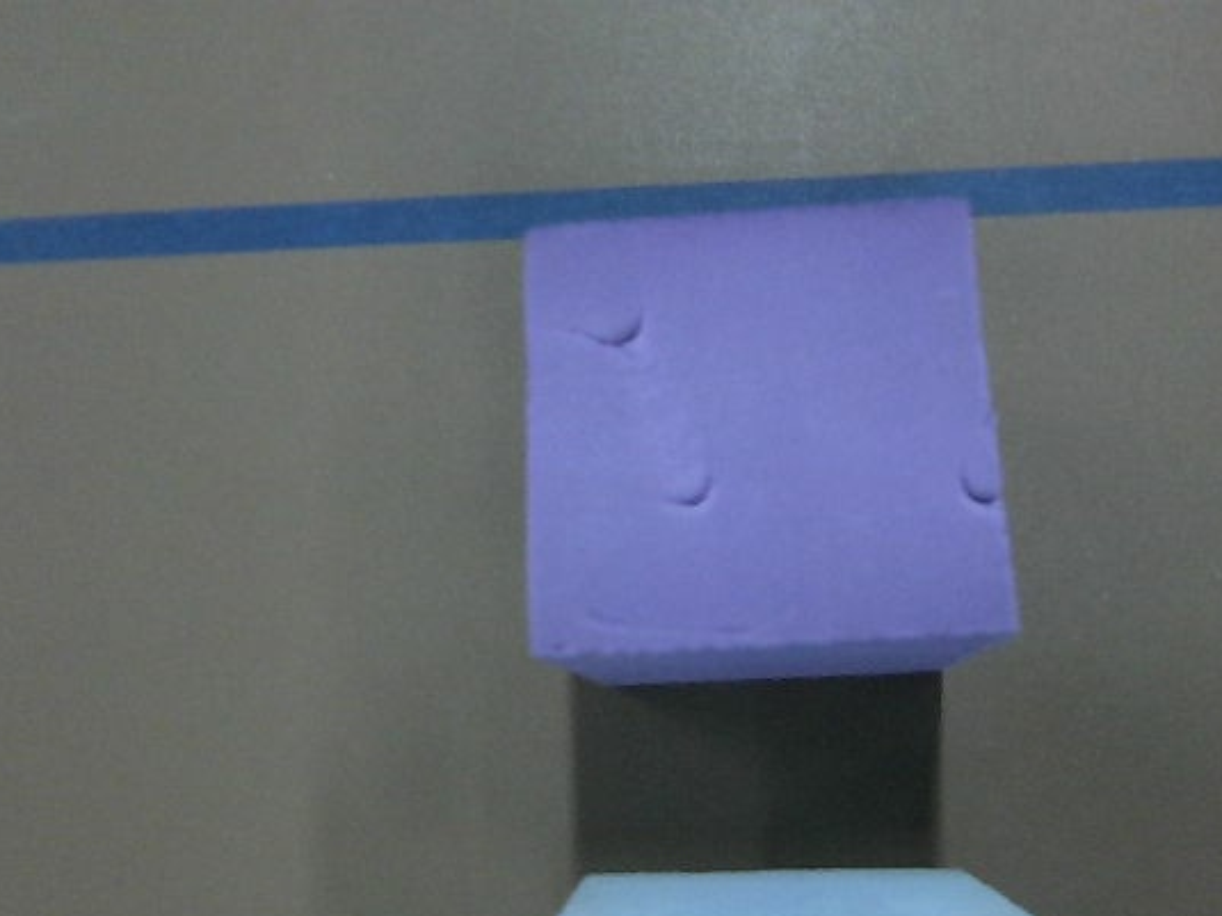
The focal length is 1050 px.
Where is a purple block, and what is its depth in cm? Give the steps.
Pixel: (764, 451)
Edge pixels: (528, 461), (995, 430)
Span in pixels = sqrt((995 - 528)^2 + (461 - 430)^2) = 468 px
Real span ≈ 6.4 cm
Distance = focal length * real span / span in pixels = 1050 * 6.4 / 468 = 14.4 cm
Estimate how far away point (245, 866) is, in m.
0.20
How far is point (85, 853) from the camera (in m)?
0.20
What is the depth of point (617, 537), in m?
0.14
